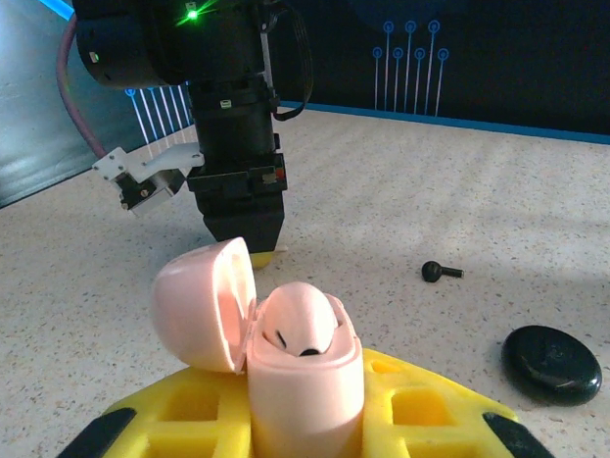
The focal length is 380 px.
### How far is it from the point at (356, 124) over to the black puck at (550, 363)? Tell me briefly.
Around 47.6 centimetres.

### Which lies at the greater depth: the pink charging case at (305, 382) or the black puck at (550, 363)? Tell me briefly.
Probably the black puck.

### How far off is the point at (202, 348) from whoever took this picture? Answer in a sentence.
I'd say 6.2 centimetres.

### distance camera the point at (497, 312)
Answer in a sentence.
Its depth is about 26.9 centimetres.

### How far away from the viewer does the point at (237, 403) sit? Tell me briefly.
Estimated at 6.4 centimetres.

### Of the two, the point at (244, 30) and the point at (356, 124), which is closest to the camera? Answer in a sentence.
That would be the point at (244, 30).

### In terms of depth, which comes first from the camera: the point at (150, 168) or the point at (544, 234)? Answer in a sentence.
The point at (150, 168) is closer.

